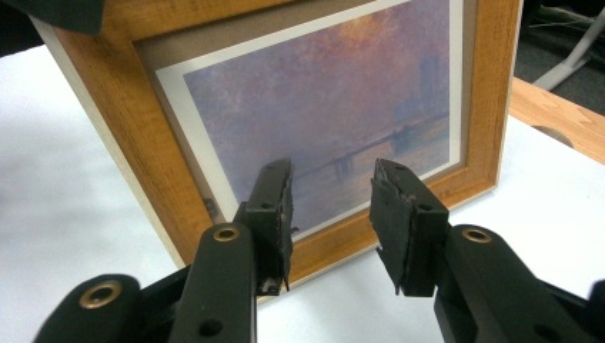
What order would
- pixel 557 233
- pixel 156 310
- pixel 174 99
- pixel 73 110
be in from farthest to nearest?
pixel 73 110
pixel 557 233
pixel 174 99
pixel 156 310

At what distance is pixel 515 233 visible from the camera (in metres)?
0.243

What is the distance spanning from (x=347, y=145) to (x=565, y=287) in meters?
0.187

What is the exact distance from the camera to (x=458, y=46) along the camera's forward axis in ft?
0.633

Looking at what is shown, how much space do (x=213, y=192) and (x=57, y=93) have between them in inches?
13.62

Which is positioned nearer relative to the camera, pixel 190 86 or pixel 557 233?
pixel 190 86

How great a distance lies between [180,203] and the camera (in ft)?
0.530

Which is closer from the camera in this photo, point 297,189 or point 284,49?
point 284,49

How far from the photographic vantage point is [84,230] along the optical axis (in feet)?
0.855

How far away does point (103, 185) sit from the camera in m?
0.291

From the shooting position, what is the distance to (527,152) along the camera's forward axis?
295 millimetres

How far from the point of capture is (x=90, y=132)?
0.337 metres

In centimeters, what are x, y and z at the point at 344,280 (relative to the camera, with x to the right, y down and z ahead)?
(3.1, 8.0, 22.6)

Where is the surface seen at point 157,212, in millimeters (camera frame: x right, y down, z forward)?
(-73, 21, 157)

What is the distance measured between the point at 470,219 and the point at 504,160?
8.0 cm

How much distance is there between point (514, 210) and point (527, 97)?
192 millimetres

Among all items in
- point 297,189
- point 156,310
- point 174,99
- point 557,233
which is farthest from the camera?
point 557,233

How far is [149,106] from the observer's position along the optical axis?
137mm

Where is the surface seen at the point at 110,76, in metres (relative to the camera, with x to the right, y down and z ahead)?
(-0.078, -0.039, 0.126)

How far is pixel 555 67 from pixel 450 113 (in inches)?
60.65

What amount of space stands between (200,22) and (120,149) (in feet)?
0.216

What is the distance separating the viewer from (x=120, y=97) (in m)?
0.130
